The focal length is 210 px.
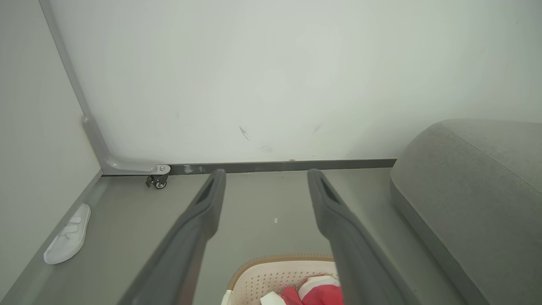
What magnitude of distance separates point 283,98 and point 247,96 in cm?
11.4

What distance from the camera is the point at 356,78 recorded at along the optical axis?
25.69 inches

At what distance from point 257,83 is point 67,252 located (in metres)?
0.652

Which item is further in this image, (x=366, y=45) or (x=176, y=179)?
(x=176, y=179)

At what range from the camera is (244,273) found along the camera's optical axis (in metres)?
0.367

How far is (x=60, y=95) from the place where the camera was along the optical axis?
482 millimetres

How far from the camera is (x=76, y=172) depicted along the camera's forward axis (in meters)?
0.533

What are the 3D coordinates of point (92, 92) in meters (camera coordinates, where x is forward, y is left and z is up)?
(0.562, 0.493, 0.150)

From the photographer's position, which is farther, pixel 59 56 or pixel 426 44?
pixel 426 44

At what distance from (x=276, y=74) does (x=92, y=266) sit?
0.687 meters

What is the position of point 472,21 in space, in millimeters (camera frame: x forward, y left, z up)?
(583, -601, 374)

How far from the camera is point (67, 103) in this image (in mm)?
505

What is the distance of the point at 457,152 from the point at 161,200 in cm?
82.7

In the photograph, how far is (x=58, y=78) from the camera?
476mm

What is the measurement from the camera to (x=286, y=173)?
82.3cm

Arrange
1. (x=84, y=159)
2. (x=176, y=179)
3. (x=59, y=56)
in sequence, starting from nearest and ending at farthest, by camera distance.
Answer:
(x=59, y=56), (x=84, y=159), (x=176, y=179)

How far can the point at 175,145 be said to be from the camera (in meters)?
0.702

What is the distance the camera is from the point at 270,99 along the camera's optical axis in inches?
25.77

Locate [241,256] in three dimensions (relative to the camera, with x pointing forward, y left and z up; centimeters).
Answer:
(54.2, 7.5, -28.5)

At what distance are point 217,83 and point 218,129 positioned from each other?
156 mm

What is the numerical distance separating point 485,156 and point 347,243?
1.849 ft

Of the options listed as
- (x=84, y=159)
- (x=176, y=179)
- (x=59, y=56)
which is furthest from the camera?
(x=176, y=179)

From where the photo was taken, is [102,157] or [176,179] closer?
[102,157]
